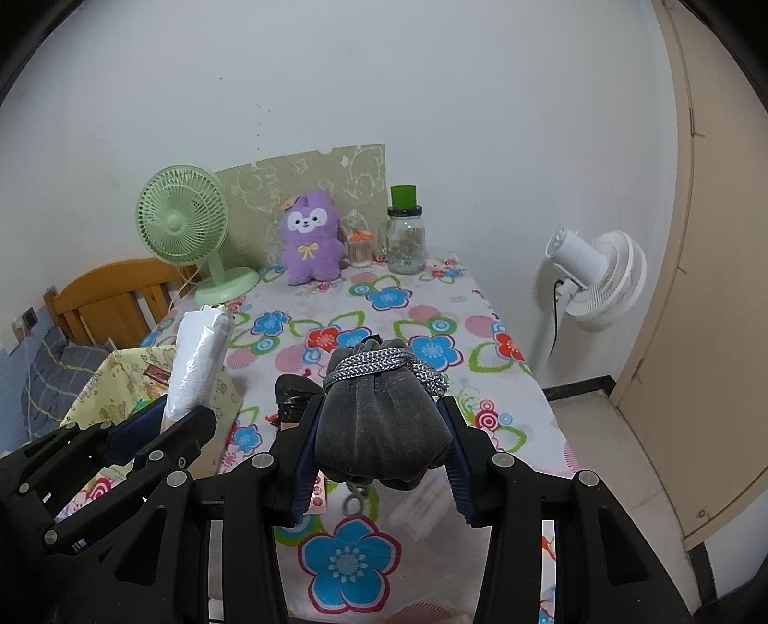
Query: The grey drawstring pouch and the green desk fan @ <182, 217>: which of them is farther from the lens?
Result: The green desk fan is the more distant one.
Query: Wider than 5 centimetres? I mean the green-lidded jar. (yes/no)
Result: yes
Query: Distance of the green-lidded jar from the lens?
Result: I'd estimate 58.8 centimetres.
